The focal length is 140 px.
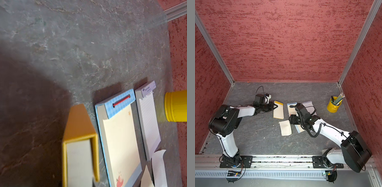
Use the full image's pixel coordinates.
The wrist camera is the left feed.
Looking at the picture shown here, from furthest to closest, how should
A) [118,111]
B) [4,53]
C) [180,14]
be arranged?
[180,14] > [118,111] > [4,53]

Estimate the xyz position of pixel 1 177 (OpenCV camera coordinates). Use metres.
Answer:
(-0.066, 0.056, 0.091)

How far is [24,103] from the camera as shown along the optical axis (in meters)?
0.112

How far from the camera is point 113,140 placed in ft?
0.663

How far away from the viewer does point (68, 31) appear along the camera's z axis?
0.548 feet

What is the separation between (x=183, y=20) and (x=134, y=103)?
549mm

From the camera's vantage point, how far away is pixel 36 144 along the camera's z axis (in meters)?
0.116

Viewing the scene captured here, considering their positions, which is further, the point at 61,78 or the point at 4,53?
the point at 61,78

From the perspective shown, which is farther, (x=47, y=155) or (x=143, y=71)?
(x=143, y=71)

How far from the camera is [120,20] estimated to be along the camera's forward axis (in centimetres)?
28.2

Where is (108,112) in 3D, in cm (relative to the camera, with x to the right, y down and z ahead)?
(1.8, 2.3, 18.0)

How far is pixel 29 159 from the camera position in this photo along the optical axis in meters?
0.109

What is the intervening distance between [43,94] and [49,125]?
28mm

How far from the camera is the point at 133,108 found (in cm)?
28.9

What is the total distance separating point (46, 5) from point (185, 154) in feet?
2.434

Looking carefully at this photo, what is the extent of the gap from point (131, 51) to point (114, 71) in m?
0.089

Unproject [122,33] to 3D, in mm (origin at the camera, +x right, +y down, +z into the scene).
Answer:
(51, -103, 283)

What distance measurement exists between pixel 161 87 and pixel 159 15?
0.230 m

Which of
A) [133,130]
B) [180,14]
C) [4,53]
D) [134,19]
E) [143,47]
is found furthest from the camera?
[180,14]

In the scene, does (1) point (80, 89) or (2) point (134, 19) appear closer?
(1) point (80, 89)

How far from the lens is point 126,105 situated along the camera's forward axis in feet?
0.725

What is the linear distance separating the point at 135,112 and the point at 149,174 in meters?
0.141

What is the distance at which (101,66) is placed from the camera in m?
0.214
